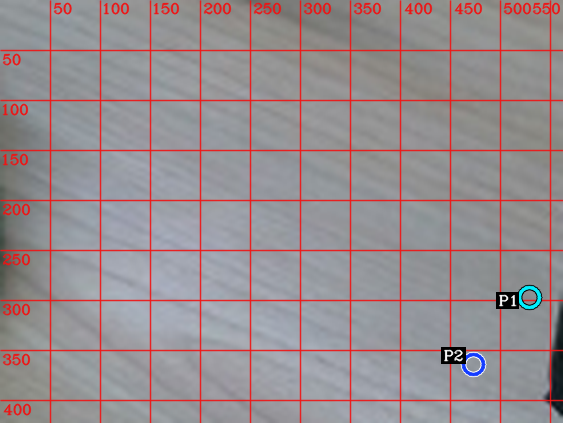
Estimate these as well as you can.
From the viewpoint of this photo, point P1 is 19.4 cm away.
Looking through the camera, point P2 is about 18.8 cm away.
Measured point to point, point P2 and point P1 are 2.0 cm apart.
